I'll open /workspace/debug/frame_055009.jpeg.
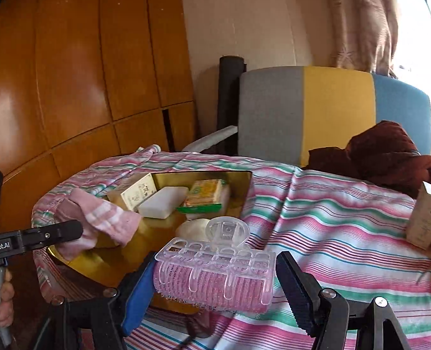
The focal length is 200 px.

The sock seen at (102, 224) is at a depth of 16.2 cm.
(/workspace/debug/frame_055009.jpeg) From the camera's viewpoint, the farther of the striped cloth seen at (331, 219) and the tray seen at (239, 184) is the tray.
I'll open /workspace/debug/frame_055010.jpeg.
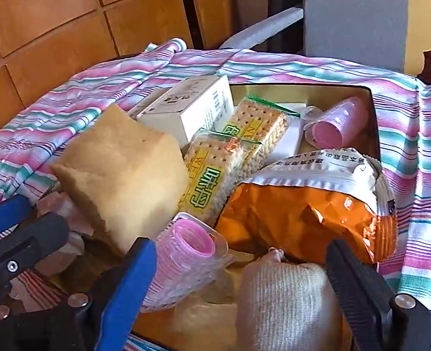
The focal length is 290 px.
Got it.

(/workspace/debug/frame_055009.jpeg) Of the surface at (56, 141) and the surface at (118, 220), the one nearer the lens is the surface at (118, 220).
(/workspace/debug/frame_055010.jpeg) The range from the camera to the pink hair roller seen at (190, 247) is 14.5 cm.
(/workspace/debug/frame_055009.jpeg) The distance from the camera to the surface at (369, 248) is 20.1 cm.
